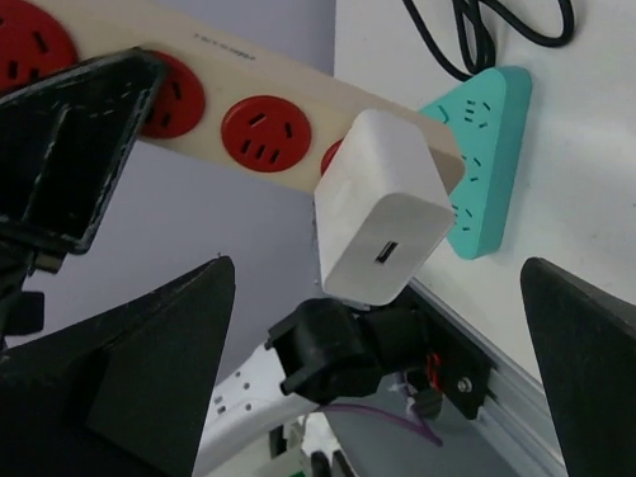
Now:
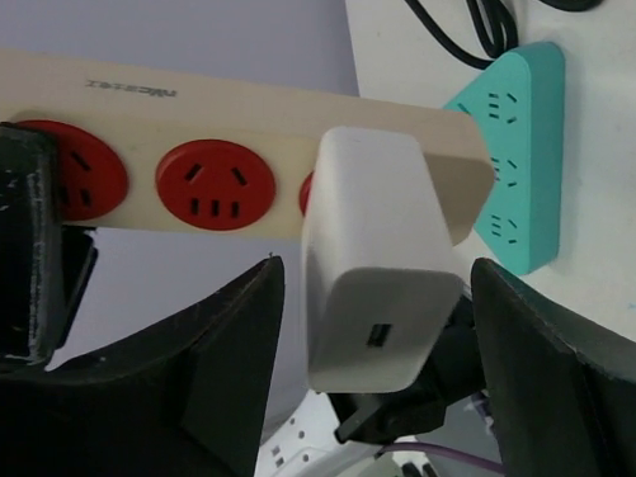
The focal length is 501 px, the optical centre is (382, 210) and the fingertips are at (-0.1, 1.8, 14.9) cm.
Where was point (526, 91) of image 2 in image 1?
[499, 103]
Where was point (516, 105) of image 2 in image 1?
[488, 113]
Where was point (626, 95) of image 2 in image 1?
[576, 120]
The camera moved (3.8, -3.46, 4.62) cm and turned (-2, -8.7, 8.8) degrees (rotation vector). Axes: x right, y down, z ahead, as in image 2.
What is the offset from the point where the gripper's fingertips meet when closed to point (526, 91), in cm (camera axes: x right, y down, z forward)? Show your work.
In image 1: (499, 103)
Lens distortion: small
Corrected for the turn = (499, 103) rotated by (2, 8.7, -8.8) degrees = (563, 55)
Disparity in x = 563 - 526 = 37 px
Pixels from centre = 563 - 382 = 181 px
Depth = (focal length × move right - pixels from centre × move ahead) / disparity = (501 × 3.8 - 181 × 4.62) / 37 = (1903.8 - 836.22) / 37 = 1067.58 / 37 = 28.9 cm
Right of the camera = (x - centre x) × depth / focal length = (526 - 382) × 28.9 / 501 = 8.3 cm
Down from the camera = (y - centre y) × depth / focal length = (91 - 210) × 28.9 / 501 = -6.9 cm
Offset = (right, down, depth) - fingertips = (8.3, -6.9, 28.9) - (-0.1, 1.8, 14.9) = (8.4, -8.7, 14.0) cm
Would closing now pinch that exact spot? no
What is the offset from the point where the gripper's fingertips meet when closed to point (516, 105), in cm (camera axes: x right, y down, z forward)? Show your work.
In image 1: (488, 113)
Lens distortion: small
Corrected for the turn = (488, 113) rotated by (2, 8.7, -8.8) degrees = (553, 68)
Disparity in x = 553 - 516 = 37 px
Pixels from centre = 553 - 382 = 171 px
Depth = (focal length × move right - pixels from centre × move ahead) / disparity = (501 × 3.8 - 171 × 4.62) / 37 = (1903.8 - 790.02) / 37 = 1113.78 / 37 = 30.1 cm
Right of the camera = (x - centre x) × depth / focal length = (516 - 382) × 30.1 / 501 = 8.1 cm
Down from the camera = (y - centre y) × depth / focal length = (105 - 210) × 30.1 / 501 = -6.3 cm
Offset = (right, down, depth) - fingertips = (8.1, -6.3, 30.1) - (-0.1, 1.8, 14.9) = (8.2, -8.1, 15.2) cm
Would closing now pinch that exact spot? no
